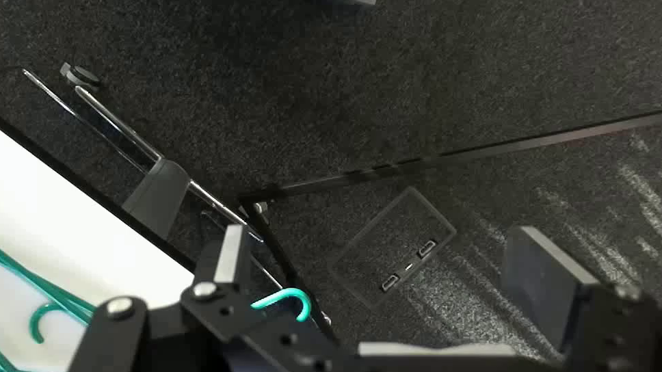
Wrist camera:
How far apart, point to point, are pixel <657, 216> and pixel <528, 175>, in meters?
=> 0.45m
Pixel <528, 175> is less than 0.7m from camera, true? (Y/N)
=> N
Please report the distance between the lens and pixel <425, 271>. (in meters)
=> Its depth is about 1.45m.
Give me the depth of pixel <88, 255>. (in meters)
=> Roughly 0.48m from the viewpoint.
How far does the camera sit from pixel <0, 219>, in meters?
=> Pixel <0, 219> sits about 0.45m away.
